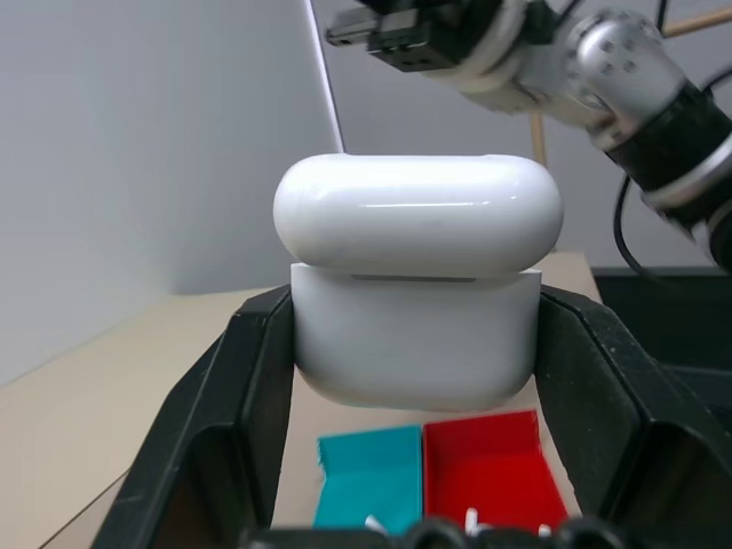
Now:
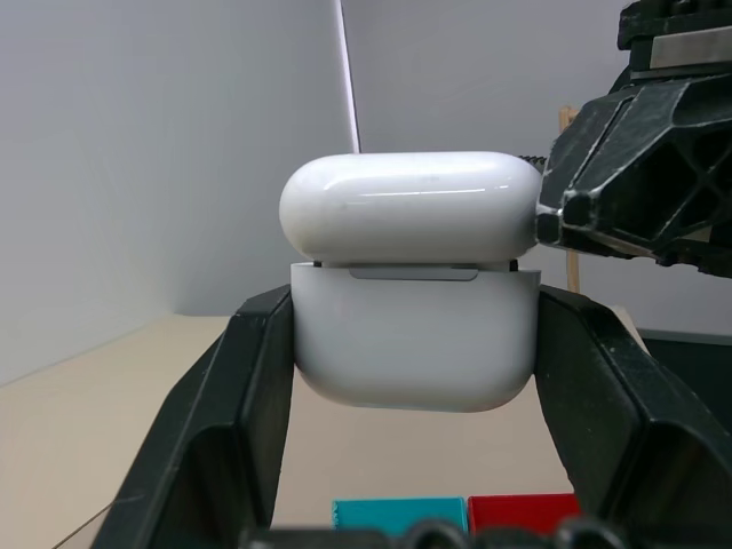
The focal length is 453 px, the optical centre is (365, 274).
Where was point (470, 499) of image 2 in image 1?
[425, 426]
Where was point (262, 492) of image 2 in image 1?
on the gripper
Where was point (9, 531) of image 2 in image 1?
[62, 483]
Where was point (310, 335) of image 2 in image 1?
moved
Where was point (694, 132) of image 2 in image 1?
on the gripper
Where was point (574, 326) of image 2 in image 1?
on the gripper
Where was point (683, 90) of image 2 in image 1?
moved
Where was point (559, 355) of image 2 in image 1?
on the gripper
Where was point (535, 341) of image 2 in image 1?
on the gripper
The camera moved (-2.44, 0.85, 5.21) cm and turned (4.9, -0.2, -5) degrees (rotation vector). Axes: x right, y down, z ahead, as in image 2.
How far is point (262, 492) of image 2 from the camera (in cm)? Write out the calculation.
In image 1: it moves with the camera, so can't triangulate
Depth ≈ 6.7 cm
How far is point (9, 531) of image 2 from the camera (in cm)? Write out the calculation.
In image 1: (62, 483)
Lens distortion: small
Without the rotation = (62, 483) rotated by (-4.9, 0.2, 5) degrees = (32, 503)
Parallax in y = 503 - 531 = -28 px
Pixels from centre = 503 - 274 = 229 px
Depth = (focal length × move down - pixels from centre × move ahead) / parallax = (453 × 0.85 - 229 × 5.21) / (-28) = (385.05 - 1193.09) / (-28) = -808.04 / (-28) = 28.9 cm
